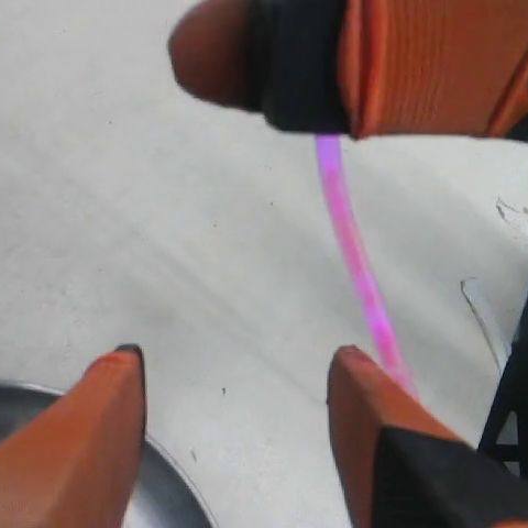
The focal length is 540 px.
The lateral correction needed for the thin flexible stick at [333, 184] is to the right.
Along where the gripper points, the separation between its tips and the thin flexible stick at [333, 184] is 0.286 m.
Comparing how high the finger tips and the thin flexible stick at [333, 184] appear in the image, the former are lower.
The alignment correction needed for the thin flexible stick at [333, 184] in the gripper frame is 0.070 m right and 0.030 m down.
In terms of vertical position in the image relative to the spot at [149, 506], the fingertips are further up.
